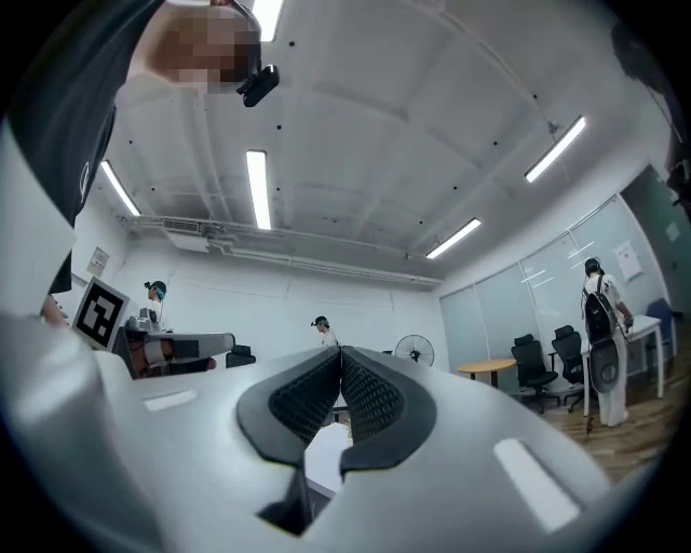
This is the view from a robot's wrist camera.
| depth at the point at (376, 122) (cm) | 181.4 |
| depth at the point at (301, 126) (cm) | 185.4 |
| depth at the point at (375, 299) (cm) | 391.6 |
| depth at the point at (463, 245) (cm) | 370.0 |
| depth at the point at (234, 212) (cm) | 320.7 |
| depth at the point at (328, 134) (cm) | 198.8 |
